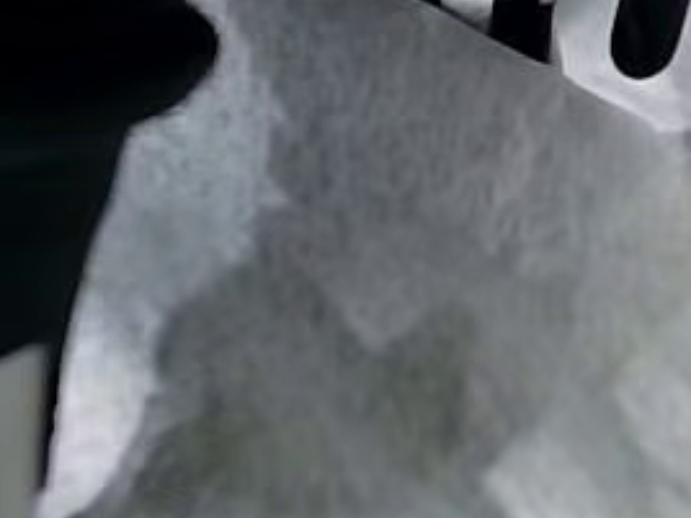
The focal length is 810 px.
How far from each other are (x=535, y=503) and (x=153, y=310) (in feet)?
0.241

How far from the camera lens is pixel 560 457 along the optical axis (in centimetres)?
14.4

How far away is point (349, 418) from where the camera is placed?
14.1cm

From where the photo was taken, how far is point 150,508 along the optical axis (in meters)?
0.131

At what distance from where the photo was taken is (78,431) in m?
0.137

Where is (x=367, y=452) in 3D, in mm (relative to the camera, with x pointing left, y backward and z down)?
(-4, -140, 32)

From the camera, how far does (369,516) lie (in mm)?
136

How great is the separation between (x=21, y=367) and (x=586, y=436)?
0.337ft

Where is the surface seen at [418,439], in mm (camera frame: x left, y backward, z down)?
(-13, -145, 31)

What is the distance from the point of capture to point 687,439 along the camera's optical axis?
0.145 meters

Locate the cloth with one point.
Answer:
(421,310)

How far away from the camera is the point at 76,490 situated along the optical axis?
0.433 feet

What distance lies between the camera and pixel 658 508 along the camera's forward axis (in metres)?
0.140

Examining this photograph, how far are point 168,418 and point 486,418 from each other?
0.054 metres
